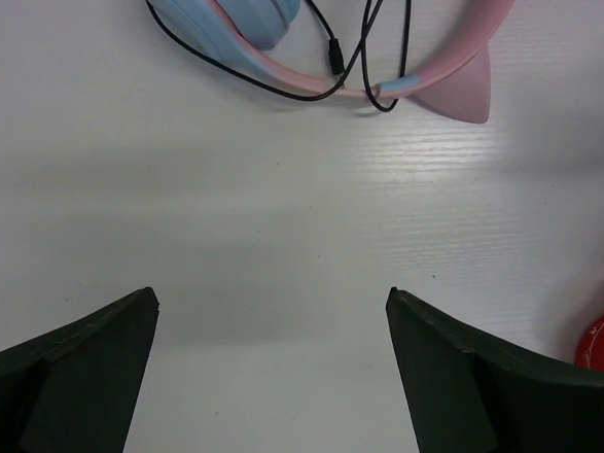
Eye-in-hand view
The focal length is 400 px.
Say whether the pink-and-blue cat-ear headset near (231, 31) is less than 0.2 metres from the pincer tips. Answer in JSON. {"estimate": true}
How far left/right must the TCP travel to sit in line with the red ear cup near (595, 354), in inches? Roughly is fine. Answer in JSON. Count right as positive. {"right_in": 8}
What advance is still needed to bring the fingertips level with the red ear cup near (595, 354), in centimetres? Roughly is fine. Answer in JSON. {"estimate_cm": 3}
